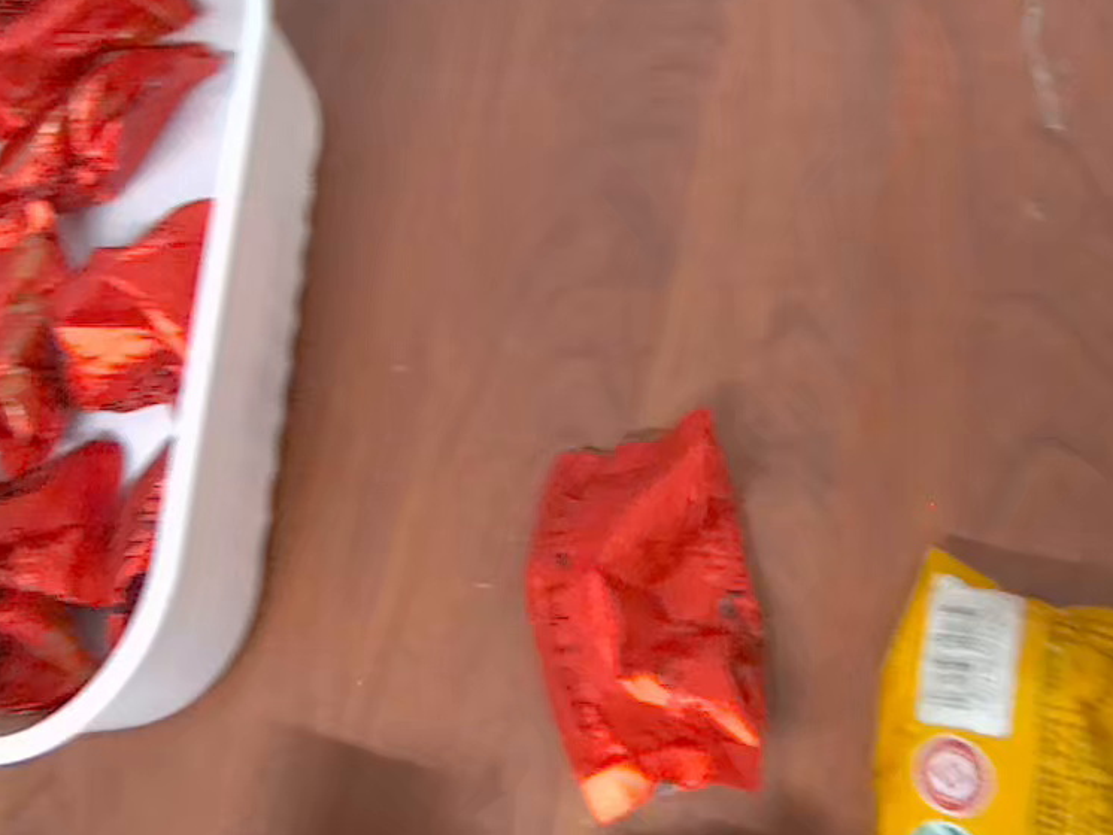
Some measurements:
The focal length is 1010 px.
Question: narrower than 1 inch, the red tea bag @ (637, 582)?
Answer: No

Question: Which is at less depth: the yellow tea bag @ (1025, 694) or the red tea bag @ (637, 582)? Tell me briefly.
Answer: Looks like the yellow tea bag.

